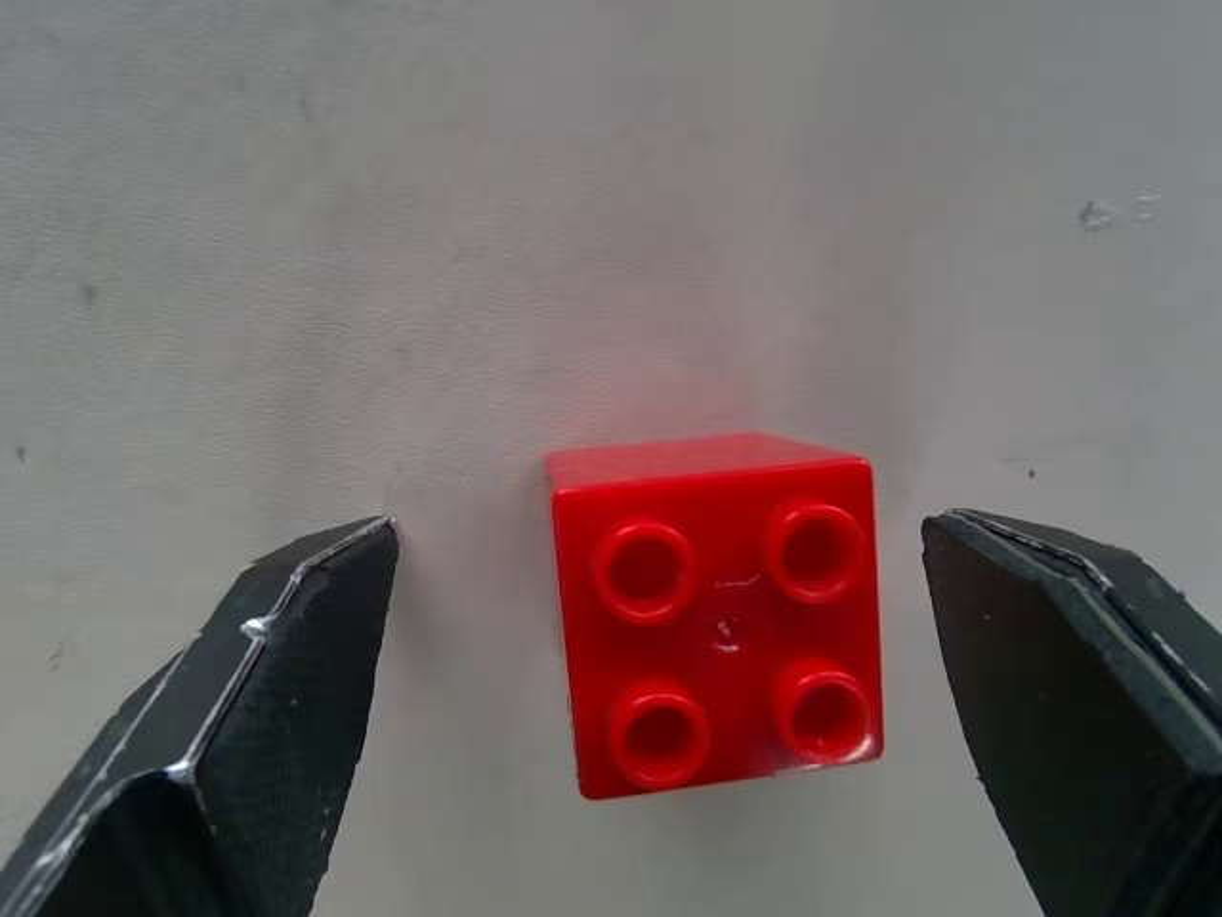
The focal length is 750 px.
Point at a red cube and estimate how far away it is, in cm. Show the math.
Location: (718, 608)
Endpoints: (563, 627), (876, 595)
Span in the image = sqrt((876 - 563)^2 + (627 - 595)^2) = 315 px
True span ≈ 3.6 cm
Distance = focal length * true span / span in the image = 750 * 3.6 / 315 = 8.6 cm
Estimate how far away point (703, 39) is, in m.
0.098
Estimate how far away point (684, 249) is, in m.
0.101
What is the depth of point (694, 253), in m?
0.102
